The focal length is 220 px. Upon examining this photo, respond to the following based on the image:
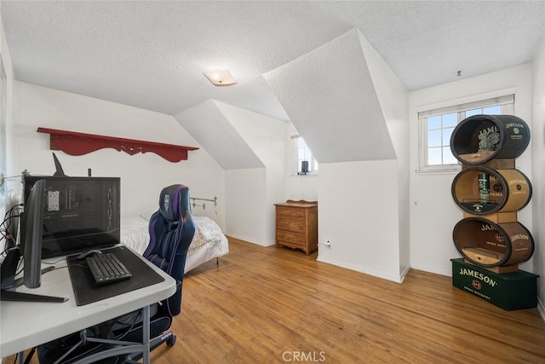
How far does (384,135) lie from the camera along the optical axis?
8.43 ft

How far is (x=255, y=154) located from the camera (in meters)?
4.11

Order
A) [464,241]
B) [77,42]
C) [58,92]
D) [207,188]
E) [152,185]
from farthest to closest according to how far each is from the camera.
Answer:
[207,188] > [152,185] > [58,92] > [464,241] > [77,42]

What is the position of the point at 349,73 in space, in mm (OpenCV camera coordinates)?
(755, -1060, 2170)

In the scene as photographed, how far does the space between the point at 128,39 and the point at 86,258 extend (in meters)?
1.88

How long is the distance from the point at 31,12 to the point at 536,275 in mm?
4791

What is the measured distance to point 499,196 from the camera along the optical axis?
2.31m

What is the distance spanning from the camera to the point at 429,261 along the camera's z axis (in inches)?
117

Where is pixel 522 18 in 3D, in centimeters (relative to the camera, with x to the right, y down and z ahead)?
(196, -128, 174)

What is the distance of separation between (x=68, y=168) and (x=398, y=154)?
4.53 metres

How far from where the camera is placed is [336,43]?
2.01m

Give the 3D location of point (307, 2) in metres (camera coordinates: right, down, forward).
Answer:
(0.25, -1.28, 1.57)

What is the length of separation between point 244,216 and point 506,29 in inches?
169

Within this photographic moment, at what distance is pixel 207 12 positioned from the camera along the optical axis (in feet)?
5.49

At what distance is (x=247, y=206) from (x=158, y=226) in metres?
3.01

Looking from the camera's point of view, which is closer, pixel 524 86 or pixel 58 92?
pixel 524 86

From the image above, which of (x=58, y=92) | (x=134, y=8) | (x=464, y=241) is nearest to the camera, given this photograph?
(x=134, y=8)

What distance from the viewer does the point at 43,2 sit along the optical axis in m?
1.59

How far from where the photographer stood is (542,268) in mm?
2033

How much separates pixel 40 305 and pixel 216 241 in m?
2.26

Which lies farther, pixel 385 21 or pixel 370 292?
pixel 370 292

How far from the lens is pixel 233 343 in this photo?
67.1 inches

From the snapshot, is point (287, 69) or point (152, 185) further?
point (152, 185)
